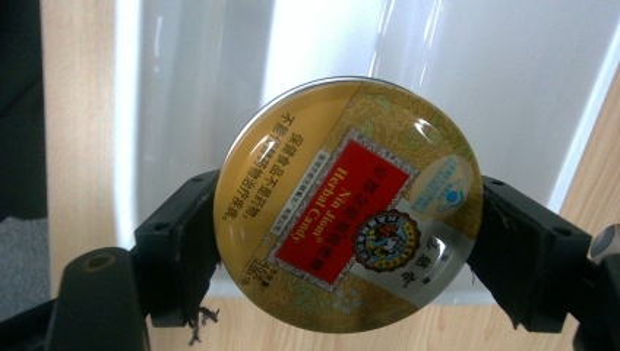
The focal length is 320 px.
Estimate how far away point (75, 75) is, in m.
0.203
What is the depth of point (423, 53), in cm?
23.5
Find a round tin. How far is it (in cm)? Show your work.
Position in the image: (347, 215)
Opposite edges: (289, 322), (405, 89)
Size in the image = sqrt((405 - 289)^2 + (322 - 89)^2) = 260 px
Real size: about 5.9 cm
Depth = focal length * real size / size in the image = 320 * 5.9 / 260 = 7.3 cm
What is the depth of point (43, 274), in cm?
82.1
